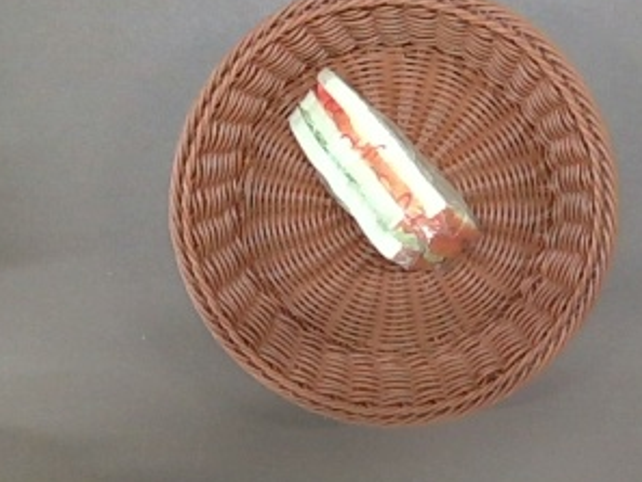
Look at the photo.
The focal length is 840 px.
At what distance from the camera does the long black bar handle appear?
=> I don't see a long black bar handle.
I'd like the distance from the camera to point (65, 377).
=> Depth: 64.0 cm.
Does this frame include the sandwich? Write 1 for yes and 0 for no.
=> 1
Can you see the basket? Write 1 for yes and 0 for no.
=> 1
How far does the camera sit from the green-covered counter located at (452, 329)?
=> I can't see the green-covered counter here.
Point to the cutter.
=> I can't tell, because I don't see any cutter.
